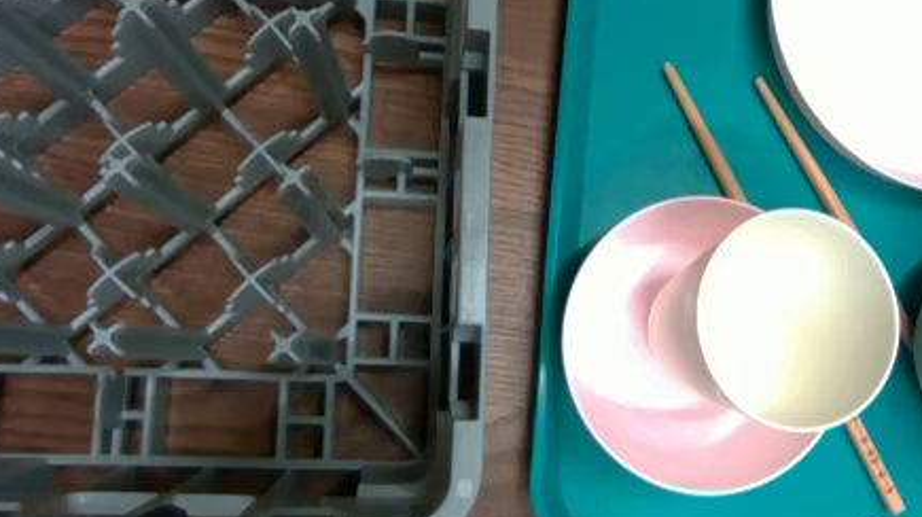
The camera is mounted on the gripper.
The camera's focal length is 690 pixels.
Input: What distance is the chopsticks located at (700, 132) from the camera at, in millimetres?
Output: 327
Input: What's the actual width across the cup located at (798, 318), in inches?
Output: 2.9
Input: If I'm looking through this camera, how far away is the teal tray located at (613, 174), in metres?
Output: 0.324
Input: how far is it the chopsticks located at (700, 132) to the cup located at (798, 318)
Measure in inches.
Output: 4.6
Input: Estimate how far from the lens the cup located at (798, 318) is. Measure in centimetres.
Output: 24.9
